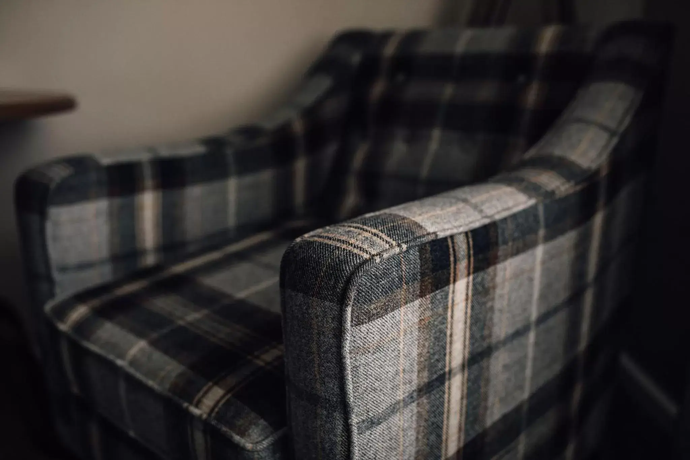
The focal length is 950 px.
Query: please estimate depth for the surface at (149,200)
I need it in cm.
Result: 164.2 centimetres.
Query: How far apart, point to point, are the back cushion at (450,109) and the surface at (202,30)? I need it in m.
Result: 0.569 metres.
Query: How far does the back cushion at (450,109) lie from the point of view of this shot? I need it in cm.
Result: 176.2 centimetres.
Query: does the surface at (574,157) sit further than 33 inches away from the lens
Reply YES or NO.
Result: YES.
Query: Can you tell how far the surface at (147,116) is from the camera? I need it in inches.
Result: 77.3 inches.
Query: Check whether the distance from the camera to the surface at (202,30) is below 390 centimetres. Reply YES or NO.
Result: YES.
